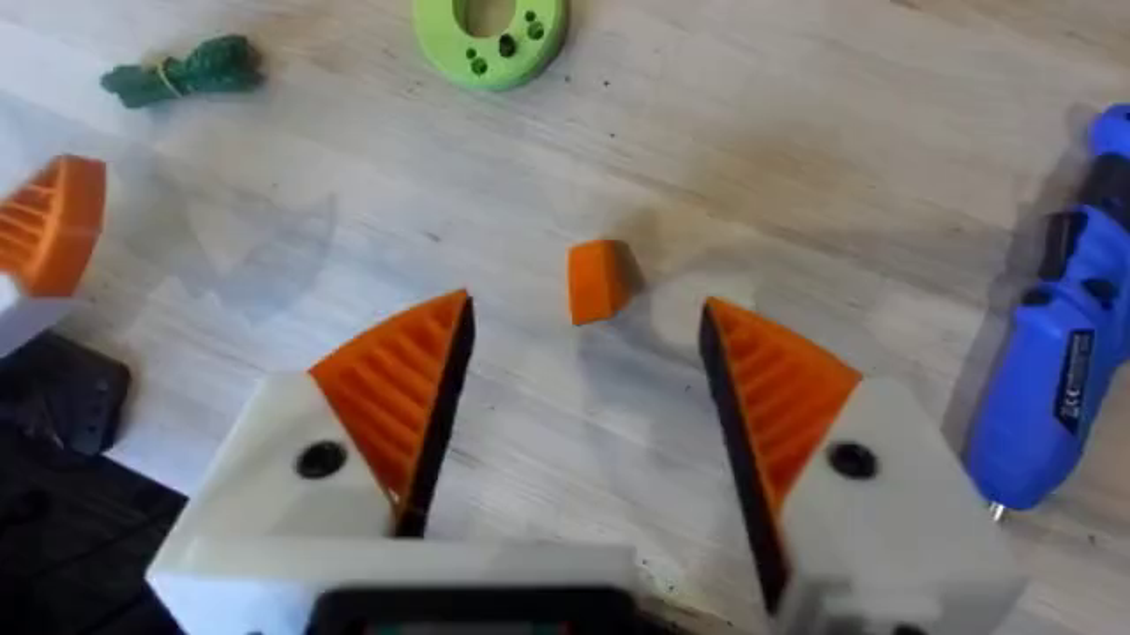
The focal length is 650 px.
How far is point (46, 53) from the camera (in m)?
0.45
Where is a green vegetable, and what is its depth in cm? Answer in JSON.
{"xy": [177, 71], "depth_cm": 41.0}
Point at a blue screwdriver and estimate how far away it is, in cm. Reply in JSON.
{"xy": [1060, 369], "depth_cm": 31.5}
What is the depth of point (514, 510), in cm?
41.3
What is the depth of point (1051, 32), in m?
0.34
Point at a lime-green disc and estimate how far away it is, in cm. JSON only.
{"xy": [491, 27], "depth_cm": 39.3}
